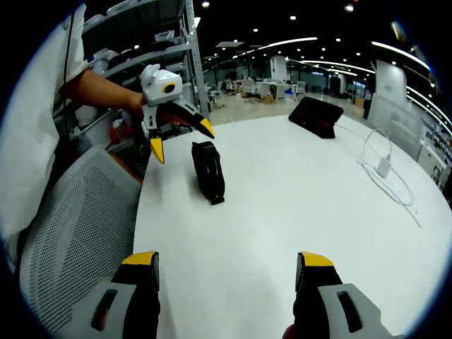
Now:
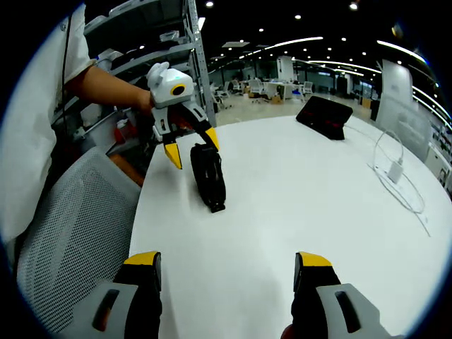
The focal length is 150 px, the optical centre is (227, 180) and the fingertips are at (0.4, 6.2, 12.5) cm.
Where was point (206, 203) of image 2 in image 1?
[206, 196]
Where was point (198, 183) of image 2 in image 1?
[199, 179]
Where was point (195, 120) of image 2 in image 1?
[189, 114]
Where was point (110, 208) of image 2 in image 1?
[112, 206]
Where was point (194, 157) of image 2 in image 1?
[196, 154]
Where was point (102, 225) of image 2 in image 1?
[105, 222]
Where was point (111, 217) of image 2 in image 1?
[114, 214]
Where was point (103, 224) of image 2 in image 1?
[106, 222]
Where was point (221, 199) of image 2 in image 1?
[220, 192]
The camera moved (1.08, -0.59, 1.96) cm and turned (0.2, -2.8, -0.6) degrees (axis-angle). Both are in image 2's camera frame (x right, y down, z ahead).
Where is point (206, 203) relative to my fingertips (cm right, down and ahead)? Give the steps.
In image 1: (206, 196)
Lens distortion: small
With the camera's turn undone = (206, 196) rotated by (-0.2, 2.8, 0.6) degrees = (213, 196)
Parallax in x = 213 - 206 = 7 px, too small to triangulate
Depth by eye ≈ 24.7 cm
Right of the camera = (x - centre x) * depth / focal length = (206 - 227) * 24.7 / 150 = -3.5 cm
Down from the camera = (y - centre y) * depth / focal length = (203 - 180) * 24.7 / 150 = 3.8 cm
Offset = (right, down, depth) - fingertips = (-3.5, 3.8, 24.7) - (0.4, 6.2, 12.5) = (-3.9, -2.4, 12.2) cm
Is that point where the fingertips would close? no
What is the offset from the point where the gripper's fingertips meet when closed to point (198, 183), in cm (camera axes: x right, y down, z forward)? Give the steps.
In image 1: (199, 179)
Lens distortion: small
With the camera's turn undone = (199, 179) rotated by (-0.2, 2.8, 0.6) degrees = (207, 179)
Parallax in x = 207 - 198 = 9 px, too small to triangulate
Depth by eye ≈ 24.4 cm
Right of the camera = (x - centre x) * depth / focal length = (198 - 227) * 24.4 / 150 = -4.7 cm
Down from the camera = (y - centre y) * depth / focal length = (183 - 180) * 24.4 / 150 = 0.5 cm
Offset = (right, down, depth) - fingertips = (-4.7, 0.5, 24.4) - (0.4, 6.2, 12.5) = (-5.1, -5.7, 11.9) cm
Is that point where the fingertips would close? no
